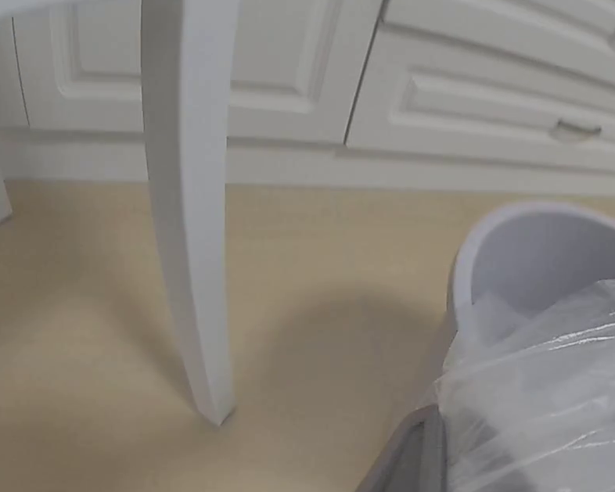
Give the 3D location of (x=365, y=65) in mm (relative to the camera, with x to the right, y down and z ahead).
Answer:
(61, -218, 461)

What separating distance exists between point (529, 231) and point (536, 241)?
0.053 ft

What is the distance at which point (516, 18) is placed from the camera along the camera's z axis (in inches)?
15.93

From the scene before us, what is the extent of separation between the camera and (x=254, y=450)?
13.85 inches

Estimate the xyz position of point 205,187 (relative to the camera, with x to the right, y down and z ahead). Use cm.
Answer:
(-4.5, -2.5, 18.1)

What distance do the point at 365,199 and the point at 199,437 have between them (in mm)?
394

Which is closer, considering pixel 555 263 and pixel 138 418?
pixel 555 263

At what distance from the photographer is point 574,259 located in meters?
0.267

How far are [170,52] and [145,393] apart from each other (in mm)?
332

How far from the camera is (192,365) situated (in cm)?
29.0

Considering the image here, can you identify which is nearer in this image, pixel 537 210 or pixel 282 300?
pixel 537 210

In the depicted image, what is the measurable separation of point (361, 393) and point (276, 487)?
12.1cm

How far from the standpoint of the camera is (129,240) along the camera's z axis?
49.5 cm

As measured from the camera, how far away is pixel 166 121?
0.153 metres

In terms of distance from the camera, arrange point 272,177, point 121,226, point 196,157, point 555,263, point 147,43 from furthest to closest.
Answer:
point 272,177, point 121,226, point 555,263, point 196,157, point 147,43

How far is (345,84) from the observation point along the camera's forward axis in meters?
0.476

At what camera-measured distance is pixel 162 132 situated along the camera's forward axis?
0.158 meters

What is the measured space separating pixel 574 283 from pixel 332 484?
0.888 ft

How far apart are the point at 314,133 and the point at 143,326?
30.5 centimetres

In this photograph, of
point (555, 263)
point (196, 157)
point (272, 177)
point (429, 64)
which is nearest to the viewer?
point (196, 157)

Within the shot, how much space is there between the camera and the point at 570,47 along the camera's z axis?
0.434 m

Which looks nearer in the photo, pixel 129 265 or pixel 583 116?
pixel 129 265

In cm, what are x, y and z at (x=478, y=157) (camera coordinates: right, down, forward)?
(26.4, -14.0, 58.8)
